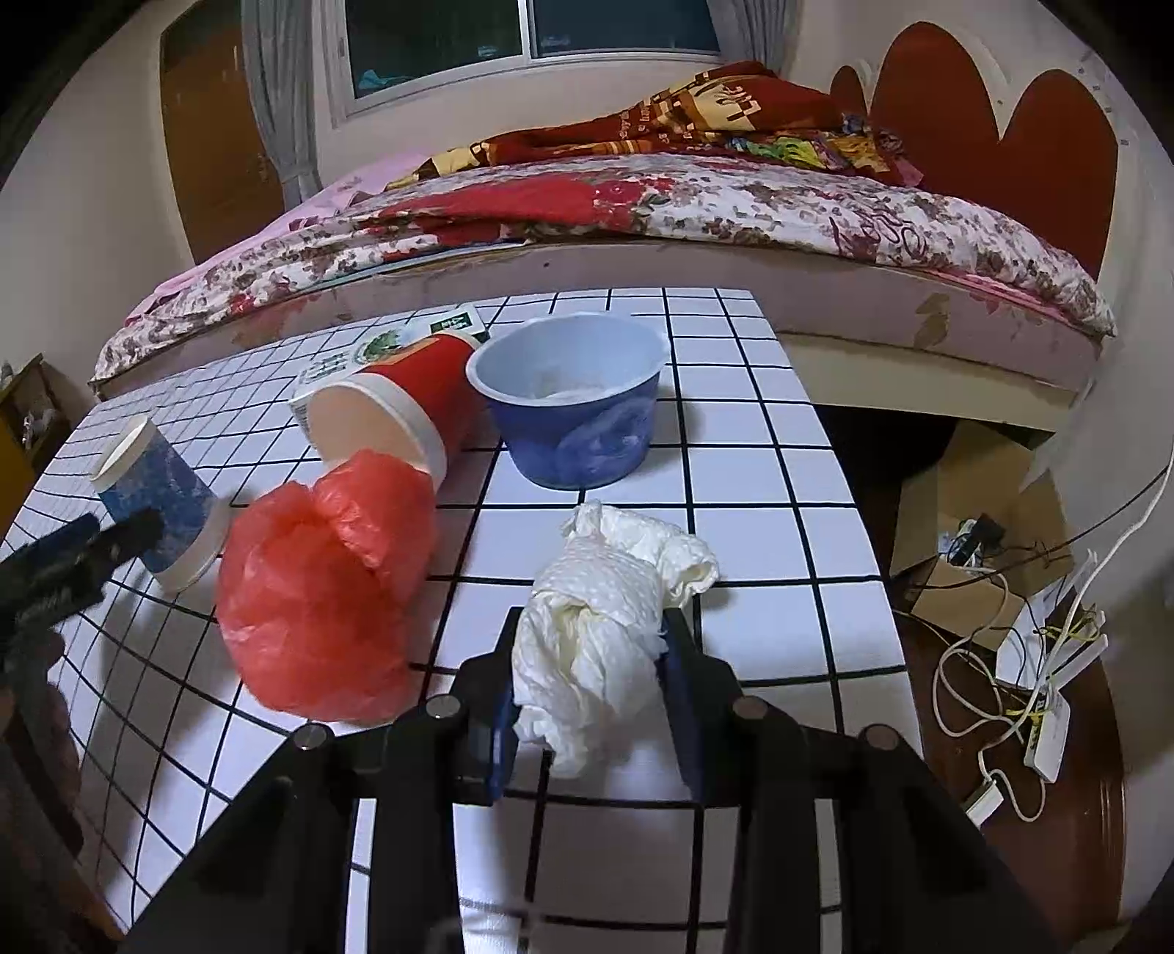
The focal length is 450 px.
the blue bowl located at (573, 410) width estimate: 7.7 centimeters
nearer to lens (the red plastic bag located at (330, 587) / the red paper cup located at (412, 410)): the red plastic bag
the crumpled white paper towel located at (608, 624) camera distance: 10.2 centimeters
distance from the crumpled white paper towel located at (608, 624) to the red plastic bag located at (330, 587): 7.9 centimeters
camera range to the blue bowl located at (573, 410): 15.8 centimeters
